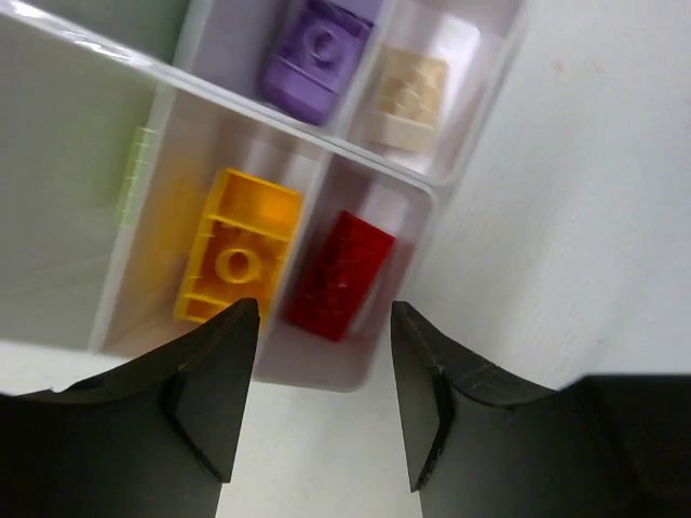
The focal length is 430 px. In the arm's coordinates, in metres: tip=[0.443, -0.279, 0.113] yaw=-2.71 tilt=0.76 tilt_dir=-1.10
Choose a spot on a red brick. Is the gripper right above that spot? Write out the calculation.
Red brick: at (340, 275)
Going straight down, the gripper lands at: (332, 278)
Gap right in the image: about 0.004 m
Gap up in the image: about 0.001 m
Image right, in the arm's axes = (cos(yaw), sin(yaw)) = (cos(-2.71), sin(-2.71)) = (-0.908, -0.418)
Image up, in the arm's axes = (-sin(yaw), cos(yaw)) = (0.418, -0.908)
Move = gap right * image right + gap up * image up = 0.004 * (-0.908, -0.418) + 0.001 * (0.418, -0.908) = (-0.003, -0.003) m
New position = tip + move = (0.443, -0.279) + (-0.003, -0.003) = (0.440, -0.282) m
Distance to move = sqrt((-0.003)^2 + (-0.003)^2) = 0.004 m
Lined up (within 0.02 m)? 0.004 < 0.02, so yes
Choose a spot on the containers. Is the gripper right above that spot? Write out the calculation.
Containers: at (427, 194)
Going straight down, the gripper lands at: (332, 278)
Gap right in the image: about 0.039 m
Gap up in the image: about 0.042 m
Image right, in the arm's axes = (cos(yaw), sin(yaw)) = (cos(-2.71), sin(-2.71)) = (-0.908, -0.418)
Image up, in the arm's axes = (-sin(yaw), cos(yaw)) = (0.418, -0.908)
Move = gap right * image right + gap up * image up = 0.039 * (-0.908, -0.418) + 0.042 * (0.418, -0.908) = (-0.018, -0.054) m
New position = tip + move = (0.443, -0.279) + (-0.018, -0.054) = (0.425, -0.333) m
Distance to move = sqrt((-0.018)^2 + (-0.054)^2) = 0.057 m
Lined up (within 0.02 m)? 0.057 >= 0.02, so no
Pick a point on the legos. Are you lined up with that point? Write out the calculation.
Legos: at (239, 260)
Going straight down, the gripper lands at: (332, 278)
Gap right in the image: about -0.032 m
Gap up in the image: about 0.017 m
Image right, in the arm's axes = (cos(yaw), sin(yaw)) = (cos(-2.71), sin(-2.71)) = (-0.908, -0.418)
Image up, in the arm's axes = (-sin(yaw), cos(yaw)) = (0.418, -0.908)
Move = gap right * image right + gap up * image up = -0.032 * (-0.908, -0.418) + 0.017 * (0.418, -0.908) = (0.036, -0.002) m
New position = tip + move = (0.443, -0.279) + (0.036, -0.002) = (0.479, -0.281) m
Distance to move = sqrt(0.036^2 + (-0.002)^2) = 0.036 m
Lined up (within 0.02 m)? 0.036 >= 0.02, so no
